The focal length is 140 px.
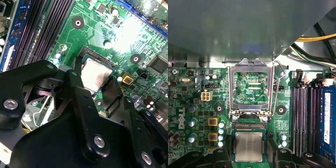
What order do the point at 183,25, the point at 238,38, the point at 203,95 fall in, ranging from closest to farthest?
1. the point at 183,25
2. the point at 238,38
3. the point at 203,95

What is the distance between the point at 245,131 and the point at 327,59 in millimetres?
129

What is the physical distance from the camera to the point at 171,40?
9.2cm

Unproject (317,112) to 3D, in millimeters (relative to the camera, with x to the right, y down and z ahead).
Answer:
(77, 33, 168)

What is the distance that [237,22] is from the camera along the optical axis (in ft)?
0.218

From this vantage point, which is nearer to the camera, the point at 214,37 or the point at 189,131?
the point at 214,37

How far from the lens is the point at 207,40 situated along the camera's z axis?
92 mm

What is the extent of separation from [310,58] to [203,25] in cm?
13.6

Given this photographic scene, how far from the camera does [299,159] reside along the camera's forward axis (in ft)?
0.359

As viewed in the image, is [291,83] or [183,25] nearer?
[183,25]

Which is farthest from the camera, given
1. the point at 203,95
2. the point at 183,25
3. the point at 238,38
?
the point at 203,95

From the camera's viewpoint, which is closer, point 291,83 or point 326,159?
point 326,159

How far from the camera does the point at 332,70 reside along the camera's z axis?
0.581 ft

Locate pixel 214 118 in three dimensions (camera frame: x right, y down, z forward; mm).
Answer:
(-45, 40, 159)

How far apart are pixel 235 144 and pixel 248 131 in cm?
2.0

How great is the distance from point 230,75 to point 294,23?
0.094 m

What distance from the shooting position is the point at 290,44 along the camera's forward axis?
0.100 metres

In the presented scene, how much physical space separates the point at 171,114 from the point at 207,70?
0.070m

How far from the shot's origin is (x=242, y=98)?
0.553ft

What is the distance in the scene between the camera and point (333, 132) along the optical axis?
14.3cm

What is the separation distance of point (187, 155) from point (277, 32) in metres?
0.102

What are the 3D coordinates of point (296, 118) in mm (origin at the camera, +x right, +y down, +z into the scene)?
(52, 41, 168)

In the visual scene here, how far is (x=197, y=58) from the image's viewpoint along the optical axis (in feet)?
0.500
